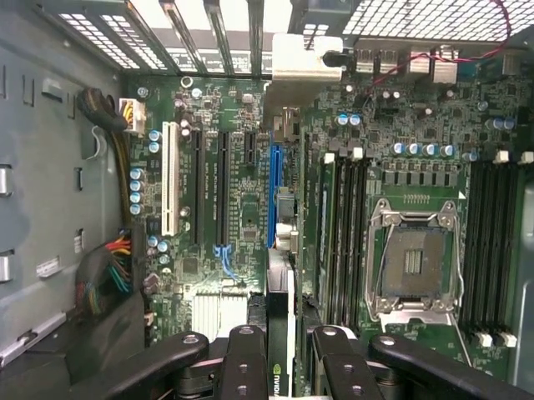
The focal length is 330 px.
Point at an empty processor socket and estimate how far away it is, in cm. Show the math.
Position in the image: (412, 263)
Edge pixels: (411, 311), (414, 211)
Size in pixels = sqrt((414 - 411)^2 + (311 - 211)^2) = 100 px
Actual size: about 8.2 cm
Distance = focal length * actual size / size in pixels = 330 * 8.2 / 100 = 27.1 cm
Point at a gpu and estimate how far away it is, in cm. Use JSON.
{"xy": [280, 328], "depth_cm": 12.7}
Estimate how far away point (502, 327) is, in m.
0.268
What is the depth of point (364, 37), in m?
0.222
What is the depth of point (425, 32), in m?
0.211
